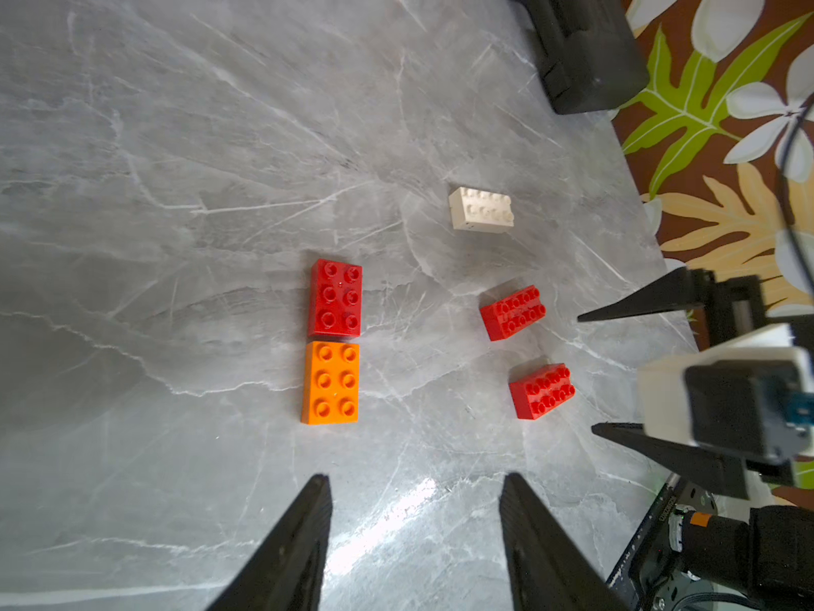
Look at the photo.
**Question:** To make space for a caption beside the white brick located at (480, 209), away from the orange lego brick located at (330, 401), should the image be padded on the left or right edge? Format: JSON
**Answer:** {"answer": "right"}

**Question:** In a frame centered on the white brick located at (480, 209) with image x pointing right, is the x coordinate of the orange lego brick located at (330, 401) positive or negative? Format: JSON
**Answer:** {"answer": "negative"}

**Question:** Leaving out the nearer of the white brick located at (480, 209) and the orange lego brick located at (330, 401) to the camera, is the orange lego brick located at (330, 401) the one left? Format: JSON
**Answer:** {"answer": "no"}

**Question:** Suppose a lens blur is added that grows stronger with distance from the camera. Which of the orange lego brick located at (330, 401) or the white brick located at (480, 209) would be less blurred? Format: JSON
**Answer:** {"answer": "the orange lego brick"}

